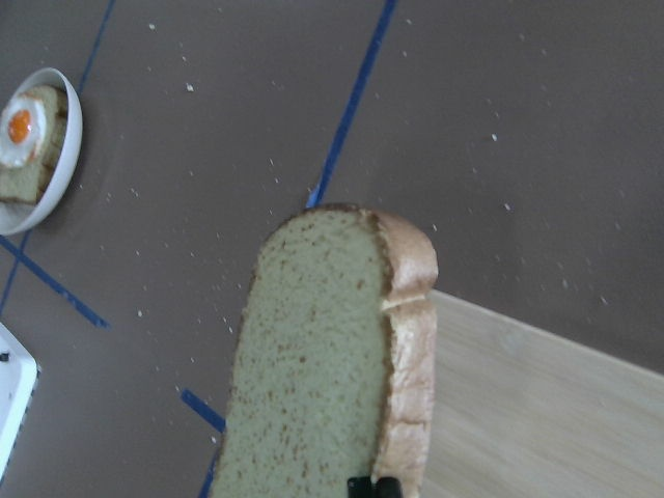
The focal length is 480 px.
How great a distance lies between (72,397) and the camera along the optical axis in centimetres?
46.3

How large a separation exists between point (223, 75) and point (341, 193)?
0.597 ft

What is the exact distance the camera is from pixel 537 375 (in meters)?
0.23

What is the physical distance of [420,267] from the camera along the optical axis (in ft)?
0.49

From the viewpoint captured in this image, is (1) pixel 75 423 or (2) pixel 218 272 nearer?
(2) pixel 218 272

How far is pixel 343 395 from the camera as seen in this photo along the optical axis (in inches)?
5.82

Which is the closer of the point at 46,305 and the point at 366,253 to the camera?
the point at 366,253

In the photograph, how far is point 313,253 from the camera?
172mm

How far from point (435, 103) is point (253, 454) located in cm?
23.6

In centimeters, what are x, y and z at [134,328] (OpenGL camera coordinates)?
(-17.9, -7.3, -43.1)

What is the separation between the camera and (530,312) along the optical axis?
0.26m

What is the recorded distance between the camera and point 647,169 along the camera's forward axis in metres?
0.24

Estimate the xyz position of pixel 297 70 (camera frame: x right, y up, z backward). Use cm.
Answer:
(-2.9, 14.1, -38.2)

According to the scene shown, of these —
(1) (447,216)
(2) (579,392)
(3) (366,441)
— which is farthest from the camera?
(1) (447,216)

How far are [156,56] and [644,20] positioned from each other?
42.9cm

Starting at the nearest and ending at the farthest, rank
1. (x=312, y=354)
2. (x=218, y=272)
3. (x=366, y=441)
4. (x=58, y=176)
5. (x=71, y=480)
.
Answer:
(x=366, y=441), (x=312, y=354), (x=218, y=272), (x=71, y=480), (x=58, y=176)

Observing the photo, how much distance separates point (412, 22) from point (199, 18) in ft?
0.78

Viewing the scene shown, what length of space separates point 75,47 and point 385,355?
0.64 metres

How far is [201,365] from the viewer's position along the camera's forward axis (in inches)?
14.85

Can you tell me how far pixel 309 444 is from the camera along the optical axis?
0.16 metres

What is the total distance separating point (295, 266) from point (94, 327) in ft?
1.19

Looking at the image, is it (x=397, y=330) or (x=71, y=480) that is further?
(x=71, y=480)

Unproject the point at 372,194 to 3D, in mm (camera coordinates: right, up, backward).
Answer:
(27, 36, -323)
